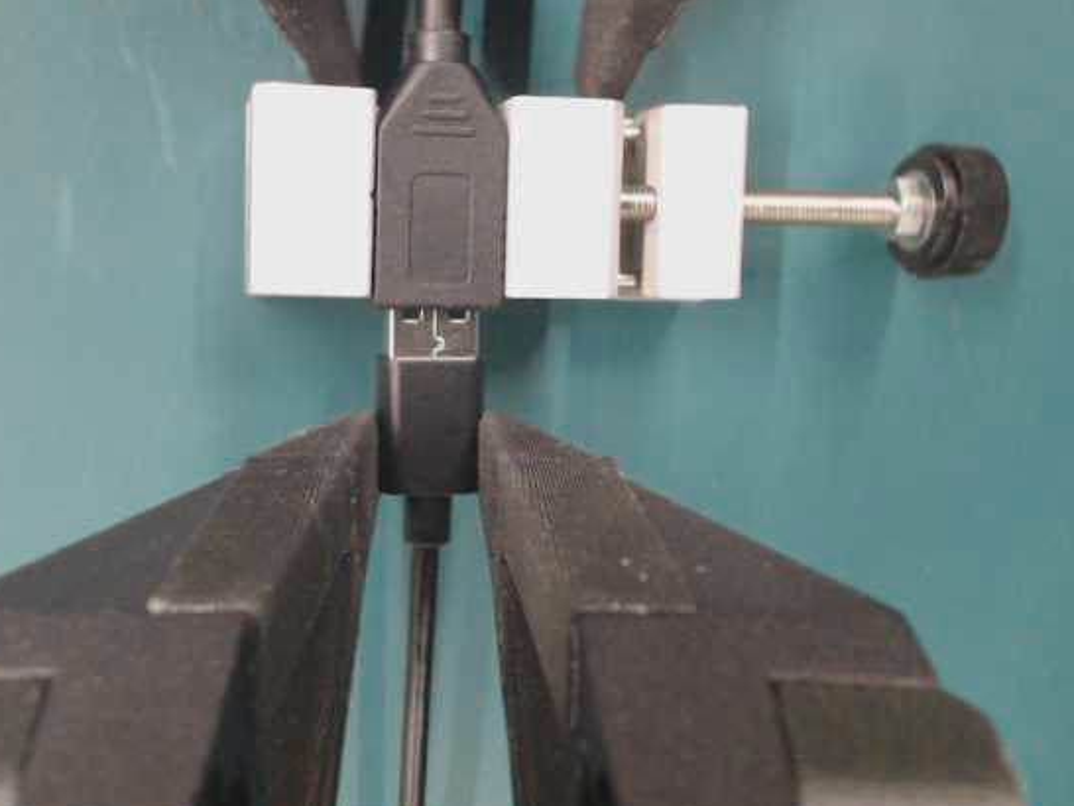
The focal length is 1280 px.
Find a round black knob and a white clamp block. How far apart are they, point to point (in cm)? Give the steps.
Round black knob: pixel (966, 177), depth ≈ 17.0 cm
White clamp block: pixel (311, 134), depth ≈ 16.2 cm
Gap in the image plane ≈ 8.6 cm
Depth gap = 17.0 − 16.2 = 0.8 cm
Straight-line distance = √(gap in the image plane² + depth gap²) = √(8.6² + 0.8²) = 8.6 cm
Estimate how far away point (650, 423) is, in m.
0.188
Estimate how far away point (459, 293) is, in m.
0.164
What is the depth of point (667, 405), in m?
0.188
